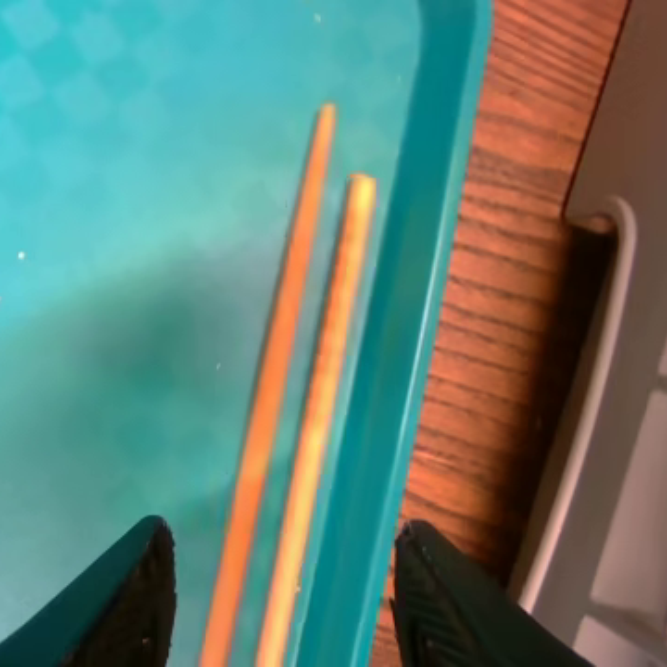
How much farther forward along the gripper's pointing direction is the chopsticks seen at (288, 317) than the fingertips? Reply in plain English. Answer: The chopsticks seen at (288, 317): 9.0cm.
